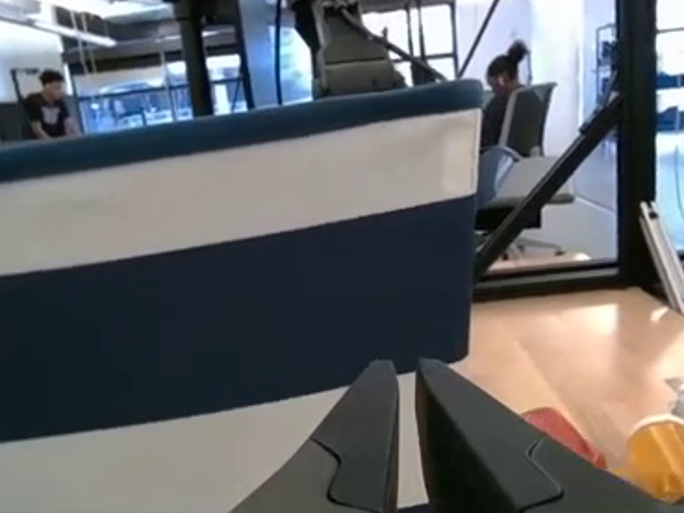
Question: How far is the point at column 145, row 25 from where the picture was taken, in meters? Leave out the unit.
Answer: 4.723

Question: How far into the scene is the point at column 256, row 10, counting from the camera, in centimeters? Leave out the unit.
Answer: 114.6

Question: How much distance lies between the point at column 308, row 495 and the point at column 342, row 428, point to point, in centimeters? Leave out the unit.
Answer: 1.7

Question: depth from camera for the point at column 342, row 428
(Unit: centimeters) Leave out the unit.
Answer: 7.7

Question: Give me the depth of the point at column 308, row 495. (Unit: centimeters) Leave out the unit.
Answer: 6.0

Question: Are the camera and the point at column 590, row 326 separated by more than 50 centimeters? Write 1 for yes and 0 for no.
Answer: 1

